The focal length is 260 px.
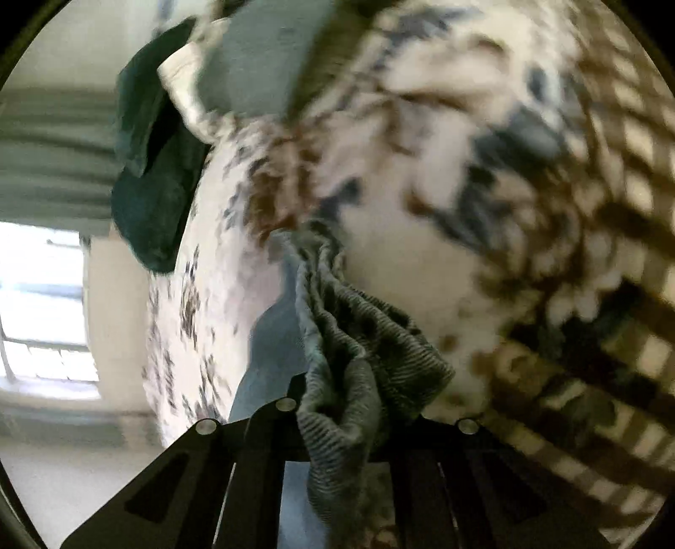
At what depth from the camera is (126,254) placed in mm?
1293

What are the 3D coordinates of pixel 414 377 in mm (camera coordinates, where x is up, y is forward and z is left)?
(-32, 83, -27)

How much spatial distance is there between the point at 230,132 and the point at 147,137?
0.26m

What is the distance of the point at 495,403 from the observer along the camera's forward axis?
0.08m

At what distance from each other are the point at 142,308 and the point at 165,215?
144.5 cm

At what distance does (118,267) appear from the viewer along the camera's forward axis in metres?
1.28

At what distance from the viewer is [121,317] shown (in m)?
1.39

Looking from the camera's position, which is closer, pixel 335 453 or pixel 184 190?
pixel 335 453

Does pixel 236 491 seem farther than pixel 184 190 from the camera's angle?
No

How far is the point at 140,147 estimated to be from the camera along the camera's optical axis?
0.38 metres

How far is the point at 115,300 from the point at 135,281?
0.729ft

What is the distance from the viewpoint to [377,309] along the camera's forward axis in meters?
0.10

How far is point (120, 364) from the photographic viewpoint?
1.46 m

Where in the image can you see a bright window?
[38, 304]

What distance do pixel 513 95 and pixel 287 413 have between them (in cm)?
16.5

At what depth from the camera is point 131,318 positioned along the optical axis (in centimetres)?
144.5

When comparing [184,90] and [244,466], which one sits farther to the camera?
[184,90]

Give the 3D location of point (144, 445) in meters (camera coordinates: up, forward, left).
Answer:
(-1.494, 1.595, 1.782)
